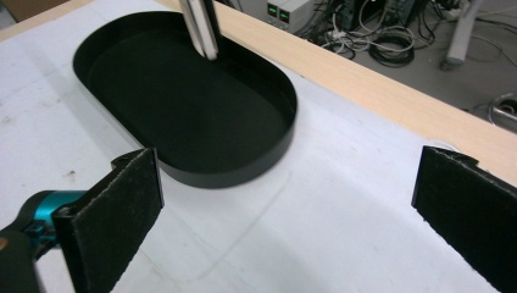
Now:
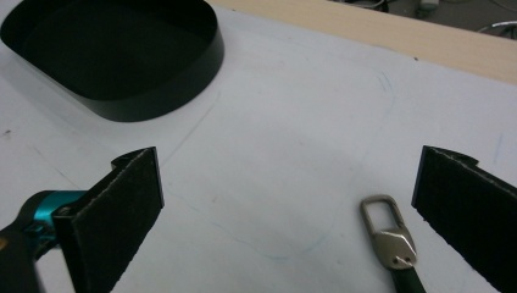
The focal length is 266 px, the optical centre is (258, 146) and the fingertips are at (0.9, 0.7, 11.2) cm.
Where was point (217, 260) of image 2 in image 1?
out of view
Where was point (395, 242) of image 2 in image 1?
out of view
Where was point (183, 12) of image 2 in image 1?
[253, 71]
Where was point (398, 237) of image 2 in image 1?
out of view
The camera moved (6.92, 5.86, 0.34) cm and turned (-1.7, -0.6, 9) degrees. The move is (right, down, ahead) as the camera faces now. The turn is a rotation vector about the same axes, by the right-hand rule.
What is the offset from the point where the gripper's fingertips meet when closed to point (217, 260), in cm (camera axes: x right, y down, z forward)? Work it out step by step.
In image 1: out of view, so can't triangulate
Depth by eye ≈ 16.1 cm
Right of the camera = (x - centre x) · depth / focal length = (217 - 258) · 16.1 / 266 = -2.5 cm
Down from the camera = (y - centre y) · depth / focal length = (260 - 146) · 16.1 / 266 = 6.9 cm
From the fingertips = (right, down, depth) - fingertips = (-2.5, 6.9, 16.1) - (0.9, 0.7, 11.2) = (-3.4, 6.2, 4.9) cm
Would the fingertips close on that exact spot? no
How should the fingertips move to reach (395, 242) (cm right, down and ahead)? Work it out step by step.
In image 1: out of view, so can't triangulate
Depth by eye ≈ 14.6 cm
Right of the camera = (x - centre x) · depth / focal length = (395 - 258) · 14.6 / 266 = 7.5 cm
Down from the camera = (y - centre y) · depth / focal length = (242 - 146) · 14.6 / 266 = 5.3 cm
From the fingertips = (right, down, depth) - fingertips = (7.5, 5.3, 14.6) - (0.9, 0.7, 11.2) = (6.6, 4.6, 3.4) cm
Would the fingertips close on that exact spot? no
